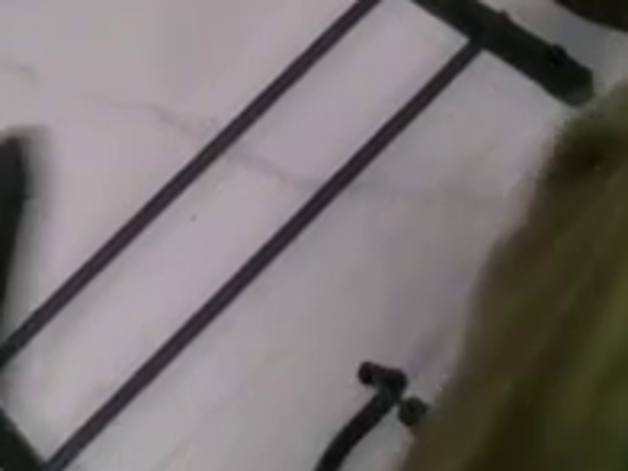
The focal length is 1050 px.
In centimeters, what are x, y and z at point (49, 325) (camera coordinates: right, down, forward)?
(-30.4, 10.3, 116.7)

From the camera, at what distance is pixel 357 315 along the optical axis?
1.11 meters

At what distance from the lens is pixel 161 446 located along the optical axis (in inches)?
43.03

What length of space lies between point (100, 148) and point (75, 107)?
73 millimetres

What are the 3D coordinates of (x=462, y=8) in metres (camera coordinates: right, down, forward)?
(0.168, -0.261, 1.194)

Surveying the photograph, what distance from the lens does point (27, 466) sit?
3.561ft

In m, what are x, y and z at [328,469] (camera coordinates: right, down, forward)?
(0.011, 0.235, 1.056)

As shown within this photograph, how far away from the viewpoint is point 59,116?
4.169ft

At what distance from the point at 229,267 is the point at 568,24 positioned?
474 millimetres

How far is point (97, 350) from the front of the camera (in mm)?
1146

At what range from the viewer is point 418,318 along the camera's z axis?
1100 millimetres

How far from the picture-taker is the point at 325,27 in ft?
4.11

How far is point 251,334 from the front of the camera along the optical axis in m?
1.12

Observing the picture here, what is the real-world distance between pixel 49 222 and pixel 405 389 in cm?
46.5

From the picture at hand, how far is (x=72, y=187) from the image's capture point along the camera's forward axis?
1230 mm
